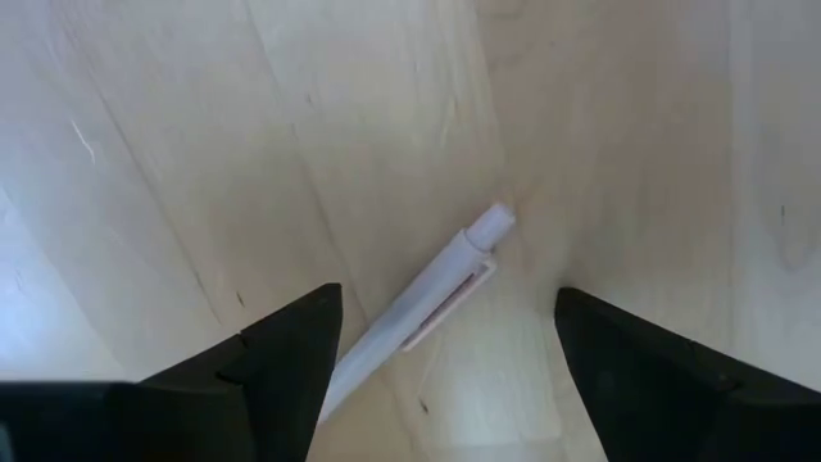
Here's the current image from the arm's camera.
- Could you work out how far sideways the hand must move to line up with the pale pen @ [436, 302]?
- left by 0.4 cm
